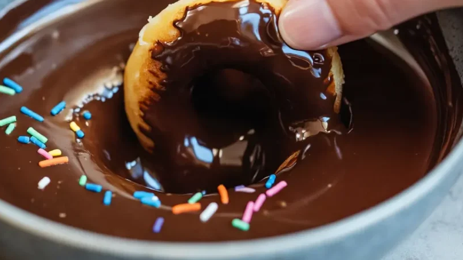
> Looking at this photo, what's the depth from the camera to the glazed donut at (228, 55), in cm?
Approximately 24.8 centimeters.
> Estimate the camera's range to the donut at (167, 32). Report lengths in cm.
Approximately 25.1 centimeters.
